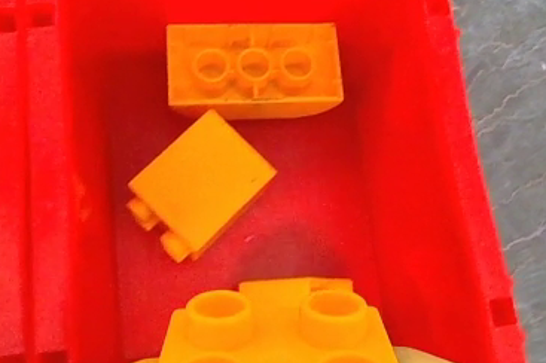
How wide is the orange-yellow lego at 235,70, for grasping purposes?
=> 3.5cm
will need to grip the orange-yellow brick at 200,183, how wide is it
=> 4.0cm
The orange-yellow brick at 200,183 and the red tray at 374,201: which is further from the camera?
=> The red tray
What's the depth of the orange-yellow lego at 235,70 in this frame?
=> 21.5cm
